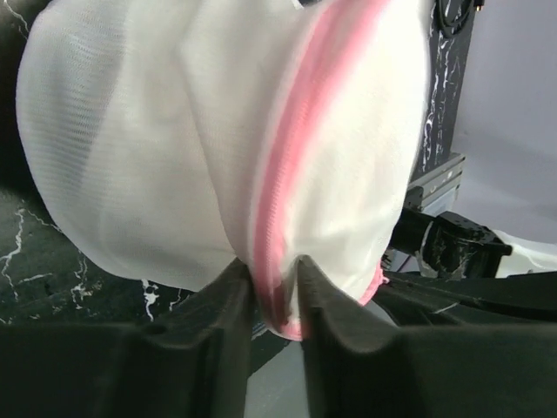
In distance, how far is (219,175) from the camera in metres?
0.12

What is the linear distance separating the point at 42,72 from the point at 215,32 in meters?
0.07

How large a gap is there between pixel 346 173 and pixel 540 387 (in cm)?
10.3

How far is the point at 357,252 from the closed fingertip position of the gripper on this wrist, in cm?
3.3

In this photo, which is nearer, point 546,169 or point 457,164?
point 546,169

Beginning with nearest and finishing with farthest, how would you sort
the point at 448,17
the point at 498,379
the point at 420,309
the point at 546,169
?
the point at 498,379, the point at 420,309, the point at 448,17, the point at 546,169

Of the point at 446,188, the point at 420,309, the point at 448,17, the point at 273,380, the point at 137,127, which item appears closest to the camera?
the point at 137,127

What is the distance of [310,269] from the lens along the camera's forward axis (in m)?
0.12

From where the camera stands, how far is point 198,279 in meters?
0.16

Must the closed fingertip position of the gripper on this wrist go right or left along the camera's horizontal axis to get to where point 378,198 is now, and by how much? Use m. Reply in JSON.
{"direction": "right", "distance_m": 0.041}

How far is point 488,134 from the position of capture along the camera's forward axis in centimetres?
67.1

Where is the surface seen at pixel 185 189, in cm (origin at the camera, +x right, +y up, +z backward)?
(-3.2, 0.7, -13.1)

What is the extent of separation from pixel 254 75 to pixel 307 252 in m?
0.06

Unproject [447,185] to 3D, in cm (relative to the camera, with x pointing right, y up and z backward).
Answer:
(32.2, 4.4, -71.1)

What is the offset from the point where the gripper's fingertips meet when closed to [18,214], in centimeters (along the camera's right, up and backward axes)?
(-13.3, 1.6, -4.4)

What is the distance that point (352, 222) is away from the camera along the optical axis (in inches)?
5.54

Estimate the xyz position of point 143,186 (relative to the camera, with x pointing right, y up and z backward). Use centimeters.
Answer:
(-4.9, 0.8, -13.6)

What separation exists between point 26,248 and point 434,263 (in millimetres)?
440

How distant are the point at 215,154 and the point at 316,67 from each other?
3.9 centimetres

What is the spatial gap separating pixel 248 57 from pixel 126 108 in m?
0.05

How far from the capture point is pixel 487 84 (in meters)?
0.64

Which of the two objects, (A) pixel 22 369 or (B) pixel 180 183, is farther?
(B) pixel 180 183

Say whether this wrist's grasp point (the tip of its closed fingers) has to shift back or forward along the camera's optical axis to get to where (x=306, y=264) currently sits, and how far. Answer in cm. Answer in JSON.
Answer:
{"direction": "back", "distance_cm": 2.5}

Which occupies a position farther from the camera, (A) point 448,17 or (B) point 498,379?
(A) point 448,17

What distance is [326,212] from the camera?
0.13 meters

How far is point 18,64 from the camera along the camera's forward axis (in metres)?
0.18

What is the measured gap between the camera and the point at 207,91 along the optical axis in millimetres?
114
